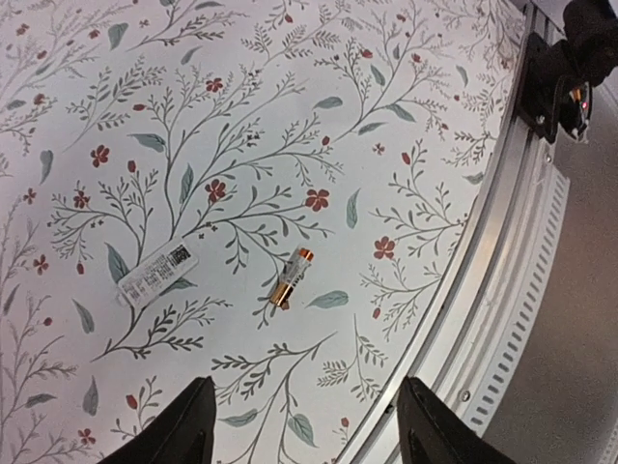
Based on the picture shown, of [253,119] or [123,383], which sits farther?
[253,119]

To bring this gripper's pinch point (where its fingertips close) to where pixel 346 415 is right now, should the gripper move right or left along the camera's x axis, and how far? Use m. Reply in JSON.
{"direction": "right", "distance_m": 0.029}

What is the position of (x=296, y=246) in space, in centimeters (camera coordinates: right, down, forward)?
(-0.7, 1.4, 23.2)

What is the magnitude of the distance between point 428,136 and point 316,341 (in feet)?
0.648

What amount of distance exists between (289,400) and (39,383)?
19.2 centimetres

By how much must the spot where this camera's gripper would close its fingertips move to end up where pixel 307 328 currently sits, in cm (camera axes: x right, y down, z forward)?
(0.0, 1.8, 13.0)

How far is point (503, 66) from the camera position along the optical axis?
32.5 centimetres

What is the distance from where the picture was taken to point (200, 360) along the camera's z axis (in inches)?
8.01

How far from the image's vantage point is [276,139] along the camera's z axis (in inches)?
9.51

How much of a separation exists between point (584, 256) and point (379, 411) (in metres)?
0.315

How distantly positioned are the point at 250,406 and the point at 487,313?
212mm

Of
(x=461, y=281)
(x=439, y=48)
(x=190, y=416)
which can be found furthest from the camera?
(x=439, y=48)

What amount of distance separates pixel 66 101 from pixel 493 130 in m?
0.404

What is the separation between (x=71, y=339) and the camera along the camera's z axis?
0.184 meters

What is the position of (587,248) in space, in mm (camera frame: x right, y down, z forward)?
(351, 27, 307)

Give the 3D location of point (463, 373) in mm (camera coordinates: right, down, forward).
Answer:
(135, 125, 241)

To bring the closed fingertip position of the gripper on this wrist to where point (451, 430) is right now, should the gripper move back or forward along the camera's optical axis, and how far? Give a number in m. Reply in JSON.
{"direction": "back", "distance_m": 0.031}

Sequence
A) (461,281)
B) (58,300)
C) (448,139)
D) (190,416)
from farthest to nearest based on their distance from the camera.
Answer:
(448,139)
(461,281)
(58,300)
(190,416)

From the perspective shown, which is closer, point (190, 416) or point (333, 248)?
point (190, 416)

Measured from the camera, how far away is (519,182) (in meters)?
0.292

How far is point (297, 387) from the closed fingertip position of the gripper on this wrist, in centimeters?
13.6

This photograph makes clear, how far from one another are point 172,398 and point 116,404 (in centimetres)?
4.4

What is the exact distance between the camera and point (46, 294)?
185 millimetres

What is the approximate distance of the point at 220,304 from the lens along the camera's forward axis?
8.40 inches

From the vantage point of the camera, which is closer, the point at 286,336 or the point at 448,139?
the point at 286,336

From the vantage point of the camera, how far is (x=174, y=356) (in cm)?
20.0

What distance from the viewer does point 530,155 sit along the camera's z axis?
0.304 m
